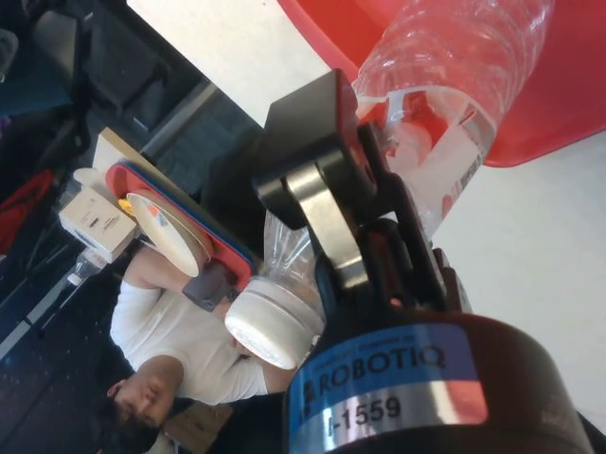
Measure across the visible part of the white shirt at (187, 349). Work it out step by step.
Actual size ~ 53.1 cm
Endpoints: (116, 307), (263, 394)
Size in the image = sqrt((263 - 116)**2 + (394 - 307)**2) = 171 px
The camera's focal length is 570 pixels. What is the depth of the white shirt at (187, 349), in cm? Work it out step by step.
Depth = focal length * actual size / size in the image = 570 * 53.1 / 171 = 177.0 cm
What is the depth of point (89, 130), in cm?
256.8
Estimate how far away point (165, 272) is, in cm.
162.7
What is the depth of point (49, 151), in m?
2.397
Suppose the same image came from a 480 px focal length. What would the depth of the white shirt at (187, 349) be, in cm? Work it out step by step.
Depth = focal length * actual size / size in the image = 480 * 53.1 / 171 = 149.1 cm
